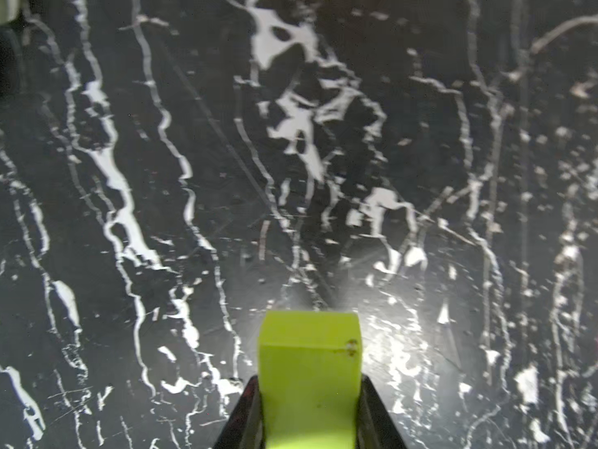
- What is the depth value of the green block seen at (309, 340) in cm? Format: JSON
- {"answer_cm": 7.0}
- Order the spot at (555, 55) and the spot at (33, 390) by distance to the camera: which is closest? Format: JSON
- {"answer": "spot at (555, 55)"}
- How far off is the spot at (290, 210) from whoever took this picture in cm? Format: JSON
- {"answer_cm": 13.4}
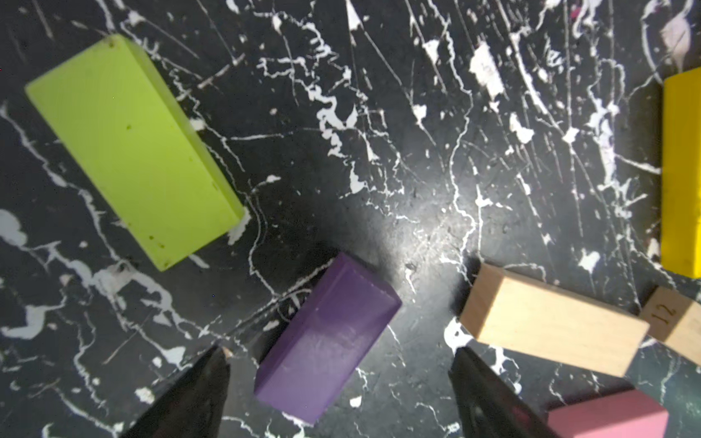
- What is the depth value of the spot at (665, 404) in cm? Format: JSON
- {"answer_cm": 18.6}
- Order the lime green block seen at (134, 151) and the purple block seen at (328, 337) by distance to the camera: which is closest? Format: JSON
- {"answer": "lime green block"}
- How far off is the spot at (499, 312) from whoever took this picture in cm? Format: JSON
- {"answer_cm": 12.3}
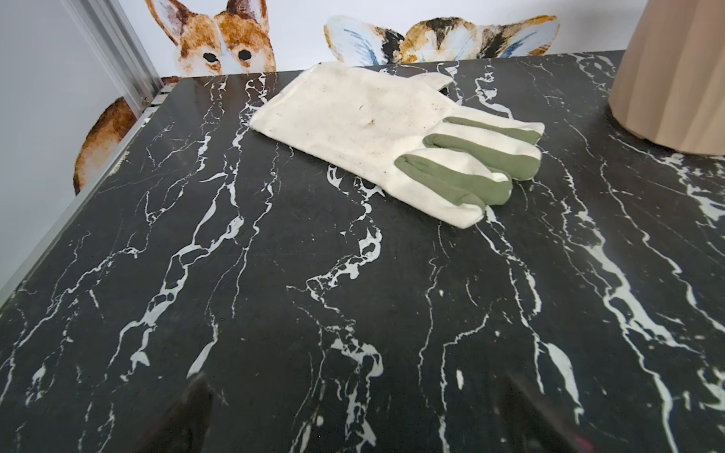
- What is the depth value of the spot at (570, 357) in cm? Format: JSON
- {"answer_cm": 15.8}
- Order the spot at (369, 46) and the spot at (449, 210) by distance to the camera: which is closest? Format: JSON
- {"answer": "spot at (449, 210)"}
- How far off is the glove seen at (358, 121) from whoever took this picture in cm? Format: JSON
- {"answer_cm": 29.2}
